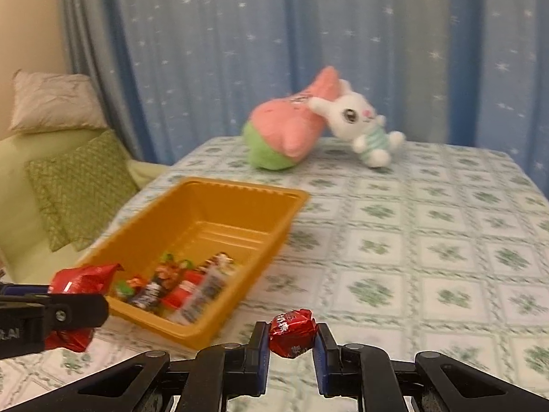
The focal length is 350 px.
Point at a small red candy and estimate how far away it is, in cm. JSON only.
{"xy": [292, 330], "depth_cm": 13.0}
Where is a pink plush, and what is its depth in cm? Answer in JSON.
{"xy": [285, 124], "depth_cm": 60.8}
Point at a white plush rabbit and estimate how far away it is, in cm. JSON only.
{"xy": [354, 122], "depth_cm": 61.4}
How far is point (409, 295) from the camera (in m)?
0.378
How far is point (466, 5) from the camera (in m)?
0.615
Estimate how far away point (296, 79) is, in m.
1.000
